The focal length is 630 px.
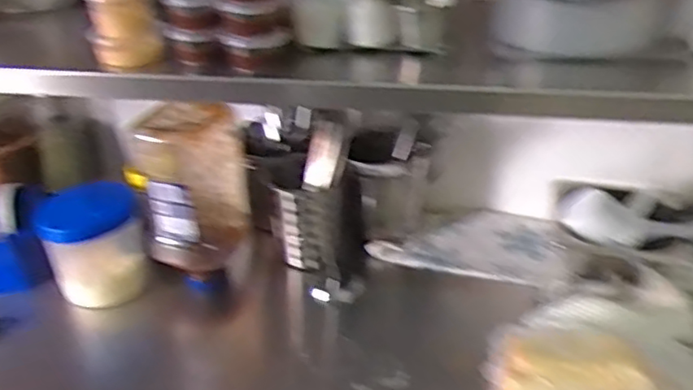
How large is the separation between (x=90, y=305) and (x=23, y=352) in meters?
0.094

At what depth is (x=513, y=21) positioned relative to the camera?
580 mm

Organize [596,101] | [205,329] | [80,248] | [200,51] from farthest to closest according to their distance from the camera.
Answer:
[205,329] > [80,248] > [200,51] > [596,101]

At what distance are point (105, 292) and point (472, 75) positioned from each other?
0.498 m

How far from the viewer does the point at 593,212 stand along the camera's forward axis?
764 mm

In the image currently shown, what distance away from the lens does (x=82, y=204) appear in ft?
2.457

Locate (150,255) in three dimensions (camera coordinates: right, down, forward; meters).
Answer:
(-0.235, 0.072, 0.754)

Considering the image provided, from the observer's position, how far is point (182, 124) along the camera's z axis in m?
0.693

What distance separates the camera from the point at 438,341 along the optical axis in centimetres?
81.5

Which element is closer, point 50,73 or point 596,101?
point 596,101

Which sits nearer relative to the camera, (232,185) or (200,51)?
(200,51)

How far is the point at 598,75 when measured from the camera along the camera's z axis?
57.1 centimetres

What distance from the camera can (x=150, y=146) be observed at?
67.8 cm

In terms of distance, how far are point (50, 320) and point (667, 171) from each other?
2.724ft

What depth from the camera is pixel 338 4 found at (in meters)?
0.596

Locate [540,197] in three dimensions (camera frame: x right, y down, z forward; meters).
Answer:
(0.280, 0.004, 0.911)

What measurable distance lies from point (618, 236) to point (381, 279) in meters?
0.296

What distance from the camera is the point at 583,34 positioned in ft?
1.876

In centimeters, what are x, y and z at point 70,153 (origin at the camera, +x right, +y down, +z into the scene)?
(-42.3, -6.4, 96.7)

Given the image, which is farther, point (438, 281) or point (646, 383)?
point (438, 281)

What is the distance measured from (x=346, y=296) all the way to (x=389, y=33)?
332mm

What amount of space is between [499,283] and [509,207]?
18.4cm

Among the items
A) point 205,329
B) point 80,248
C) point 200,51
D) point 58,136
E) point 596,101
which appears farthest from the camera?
point 58,136
